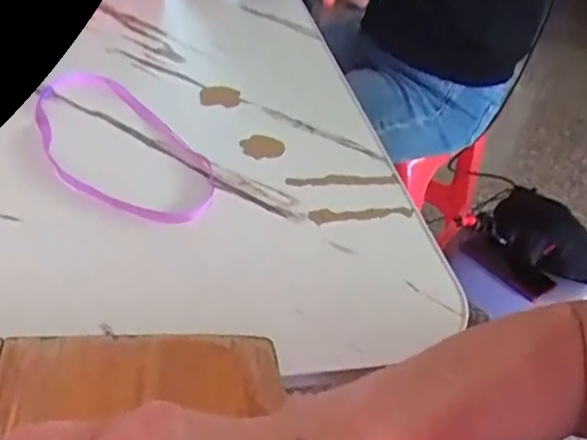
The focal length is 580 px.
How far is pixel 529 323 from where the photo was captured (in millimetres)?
321

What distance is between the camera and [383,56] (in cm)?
106.1

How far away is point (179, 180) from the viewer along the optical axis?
502 mm

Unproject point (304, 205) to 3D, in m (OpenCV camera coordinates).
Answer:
(0.009, -0.012, 0.491)

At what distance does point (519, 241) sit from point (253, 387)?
2.940 ft

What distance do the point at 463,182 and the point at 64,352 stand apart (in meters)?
1.161

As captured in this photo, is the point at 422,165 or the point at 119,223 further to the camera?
the point at 422,165

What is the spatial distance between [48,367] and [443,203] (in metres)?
1.297

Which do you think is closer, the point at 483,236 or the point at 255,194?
the point at 255,194

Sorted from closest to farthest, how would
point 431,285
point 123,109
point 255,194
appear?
point 431,285
point 255,194
point 123,109

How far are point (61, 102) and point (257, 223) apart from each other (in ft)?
0.823

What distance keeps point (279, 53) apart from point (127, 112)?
321 mm

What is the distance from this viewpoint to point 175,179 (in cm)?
50.4

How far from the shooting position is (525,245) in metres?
1.080

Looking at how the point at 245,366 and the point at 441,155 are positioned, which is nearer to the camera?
the point at 245,366

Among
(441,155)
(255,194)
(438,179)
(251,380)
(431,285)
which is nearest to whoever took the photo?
(251,380)

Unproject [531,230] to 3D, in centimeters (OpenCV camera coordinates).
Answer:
(43.7, 1.9, 106.9)

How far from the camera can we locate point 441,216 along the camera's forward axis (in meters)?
1.528

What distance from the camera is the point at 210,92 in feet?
2.025

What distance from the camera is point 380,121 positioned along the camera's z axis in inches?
39.78

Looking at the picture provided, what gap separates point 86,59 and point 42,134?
7.45 inches

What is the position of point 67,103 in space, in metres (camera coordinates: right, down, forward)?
(-0.221, -0.114, 0.570)

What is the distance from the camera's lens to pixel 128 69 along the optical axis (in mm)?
664
